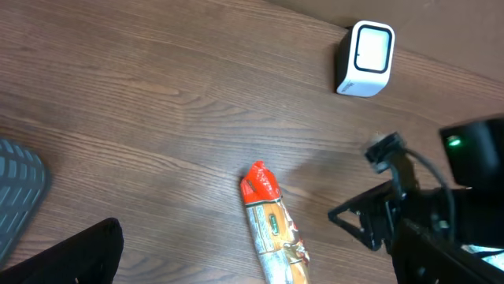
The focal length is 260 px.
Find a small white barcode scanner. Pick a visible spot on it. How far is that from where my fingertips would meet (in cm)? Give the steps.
Where the fingertips would meet: at (250, 233), depth ~ 9.5 cm
Small white barcode scanner: at (366, 44), depth ~ 47.4 cm
Ahead = object depth - fingertip depth = 47.4 - 9.5 = 37.9 cm
Right of the fingertips ~ 21.2 cm
Down from the fingertips ~ -21.7 cm
Total distance = sqrt(ahead**2 + right**2 + down**2) = sqrt(37.9**2 + 21.2**2 + (-21.7)**2) = 48.5 cm
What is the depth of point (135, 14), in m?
0.48
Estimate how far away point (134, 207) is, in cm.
40.9
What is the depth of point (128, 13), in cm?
48.2
